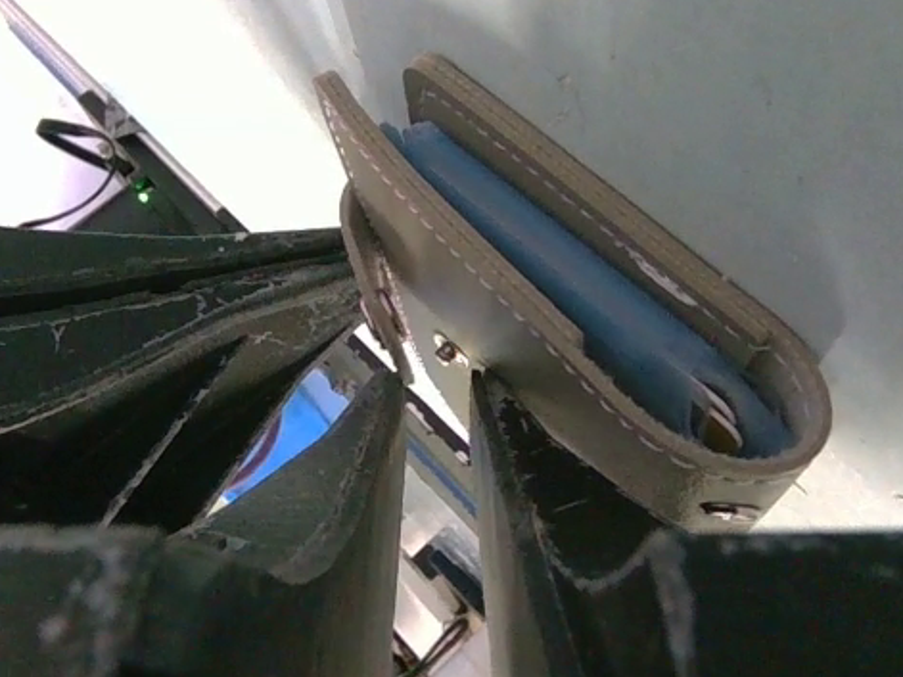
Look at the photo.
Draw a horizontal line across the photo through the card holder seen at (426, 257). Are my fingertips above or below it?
Below

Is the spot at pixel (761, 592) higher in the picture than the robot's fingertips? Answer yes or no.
No

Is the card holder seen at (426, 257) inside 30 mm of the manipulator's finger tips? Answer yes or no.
No

